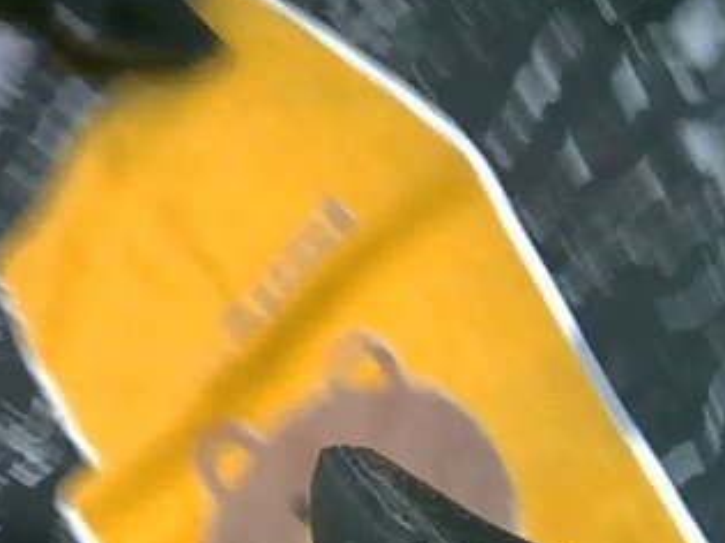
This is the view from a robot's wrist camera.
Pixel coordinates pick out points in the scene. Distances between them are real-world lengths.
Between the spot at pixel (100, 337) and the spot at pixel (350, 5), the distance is 22 cm.
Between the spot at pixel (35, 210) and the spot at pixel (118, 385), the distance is 16 cm.
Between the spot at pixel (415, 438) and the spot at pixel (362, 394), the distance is 3 cm.
